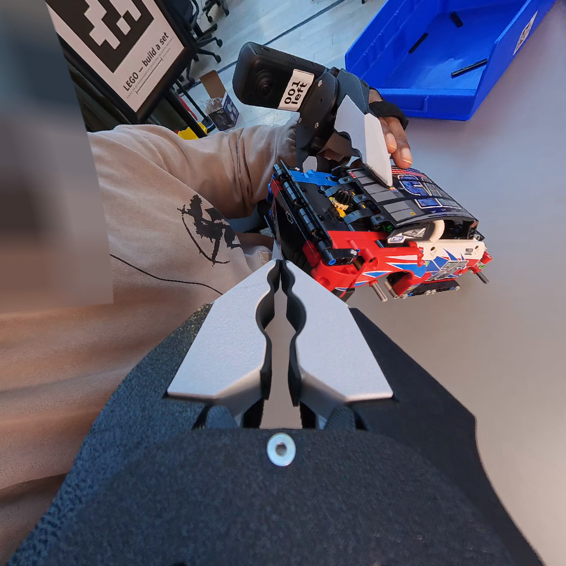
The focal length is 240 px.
Q: the car at (383, 245) further from lens than the point at (326, 113)
A: Nope.
Q: the depth at the blue bin at (444, 101)? Measure in millimeters. Answer in a sentence.
A: Seen from the camera, the blue bin at (444, 101) lies at a depth of 345 millimetres.
Q: which is deeper the point at (55, 424) or the point at (388, 550)
Answer in a sentence.
A: Of the two, the point at (55, 424) and the point at (388, 550), the farther is the point at (55, 424).
Q: Can you tell if the point at (449, 500) is more than 20 millimetres away from the camera?
A: Yep.
Q: the camera and the point at (491, 145) less than 700 millimetres apart?
A: Yep.
Q: Quick one: depth of the point at (29, 353)? Measure in millimeters. Answer in a sentence.
A: From the viewpoint of this photo, the point at (29, 353) is 225 millimetres away.
Q: Checking: how far is the point at (425, 361) from my camera right now? Measure in millimeters. Answer in a sentence.
A: From the viewpoint of this photo, the point at (425, 361) is 271 millimetres away.
Q: Measure how far the car at (383, 245) and the blue bin at (444, 101) are from each other. Measure in millimeters. Answer in a sentence.
A: Taking depth into account, the car at (383, 245) and the blue bin at (444, 101) are 342 millimetres apart.
